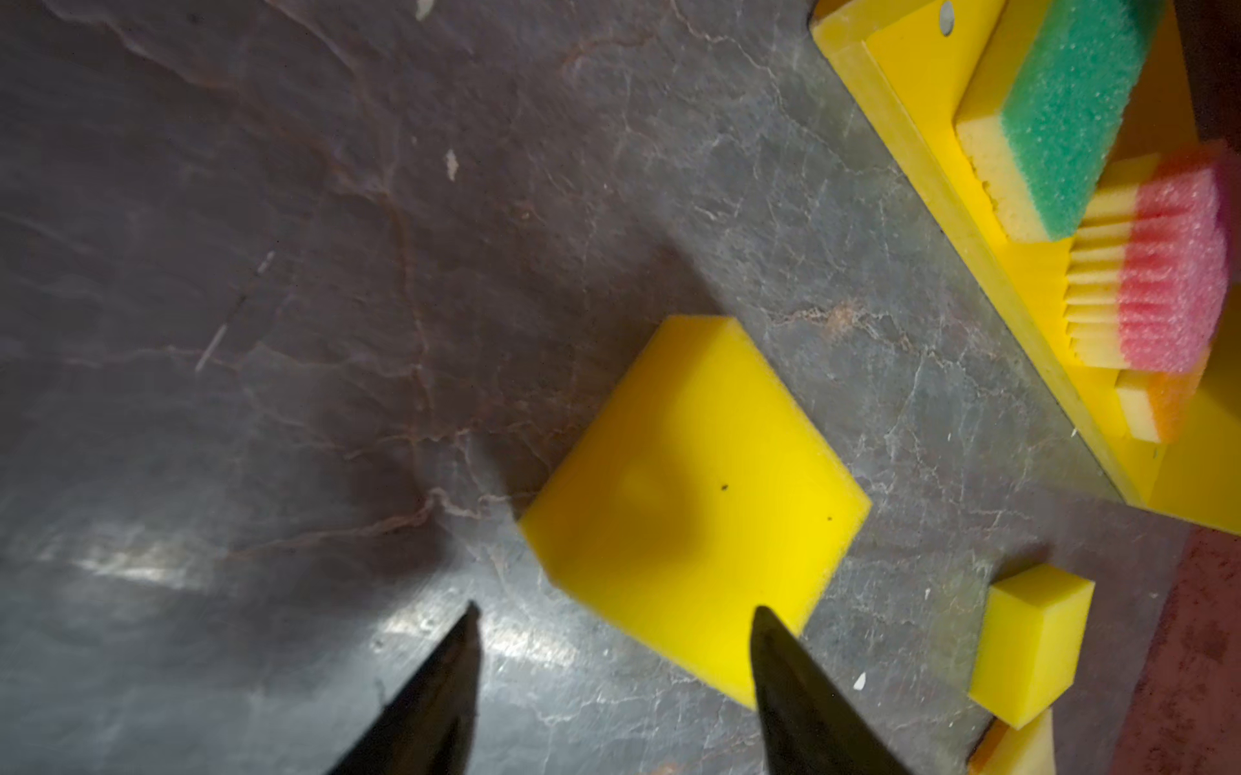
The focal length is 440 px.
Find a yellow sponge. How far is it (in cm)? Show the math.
Pixel: (695, 518)
Opposite edges: (624, 630), (790, 395)
Size in the image = √((790 − 624)² + (630 − 395)²) = 288 px
True size ≈ 6.9 cm
Distance from the camera = focal length × true size ÷ size in the image = 440 × 6.9 ÷ 288 = 10.5 cm
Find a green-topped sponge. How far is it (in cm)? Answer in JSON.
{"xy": [1062, 60], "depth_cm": 15.4}
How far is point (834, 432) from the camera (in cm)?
17.5
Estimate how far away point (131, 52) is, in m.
0.072
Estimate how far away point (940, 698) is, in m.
0.260
